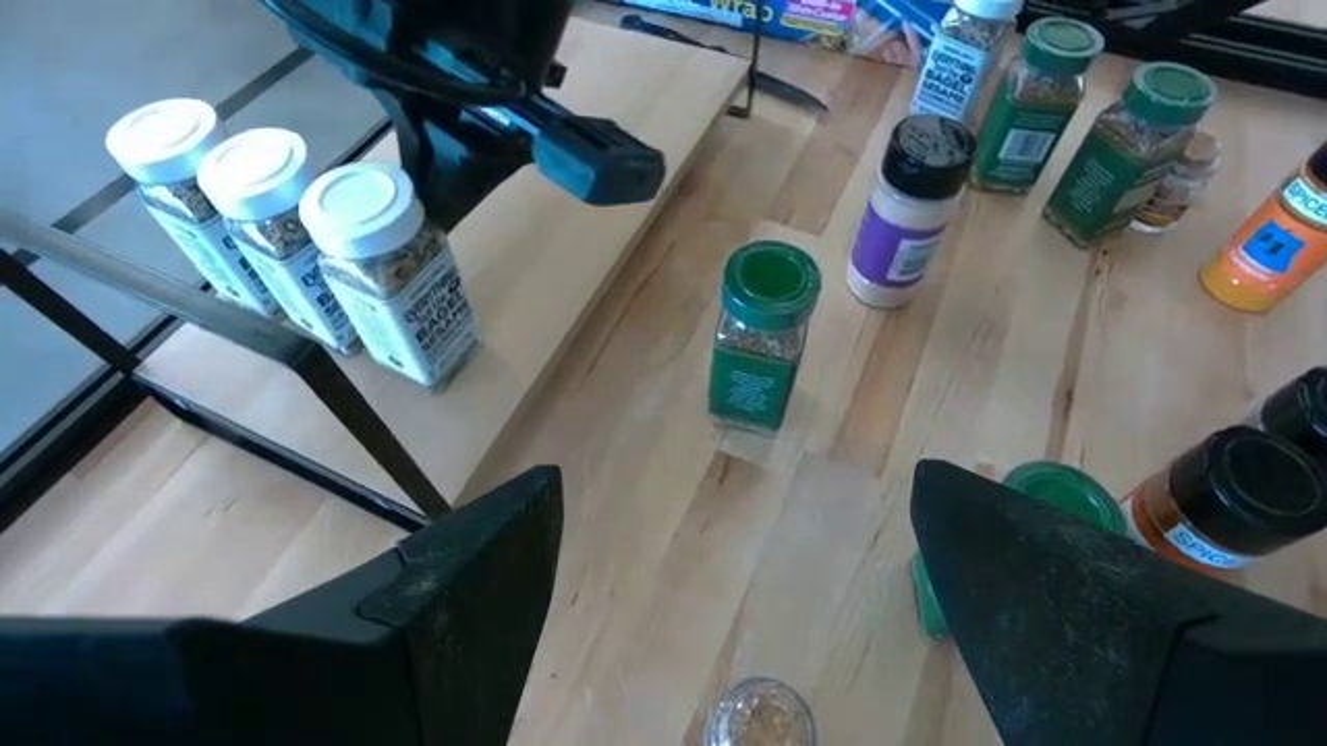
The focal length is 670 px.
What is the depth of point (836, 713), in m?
0.300
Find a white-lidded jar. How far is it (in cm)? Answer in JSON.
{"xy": [388, 262], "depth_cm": 26.4}
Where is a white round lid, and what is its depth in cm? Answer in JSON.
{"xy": [162, 135], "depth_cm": 28.7}
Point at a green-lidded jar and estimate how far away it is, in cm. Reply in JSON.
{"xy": [772, 272], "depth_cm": 30.3}
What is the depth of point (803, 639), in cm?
31.7
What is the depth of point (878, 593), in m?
0.329
